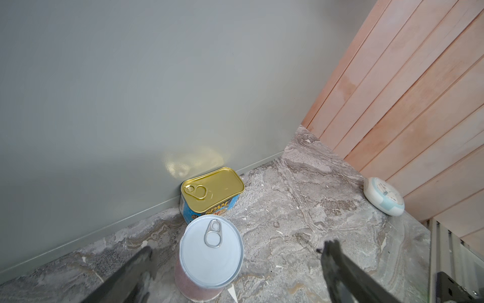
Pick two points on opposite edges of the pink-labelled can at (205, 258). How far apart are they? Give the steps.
True span ≈ 7.0 cm
Edges: (179, 253), (241, 265)
Span in the image = √((241 - 179)² + (265 - 253)²) = 63 px
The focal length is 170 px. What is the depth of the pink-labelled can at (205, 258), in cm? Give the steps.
Depth = focal length · true span / span in the image = 170 · 7.0 / 63 = 18.9 cm
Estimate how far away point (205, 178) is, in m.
0.274
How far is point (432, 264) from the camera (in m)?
0.374
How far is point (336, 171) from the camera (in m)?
0.517
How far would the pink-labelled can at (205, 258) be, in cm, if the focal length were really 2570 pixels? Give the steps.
Depth = focal length · true span / span in the image = 2570 · 7.0 / 63 = 285.6 cm
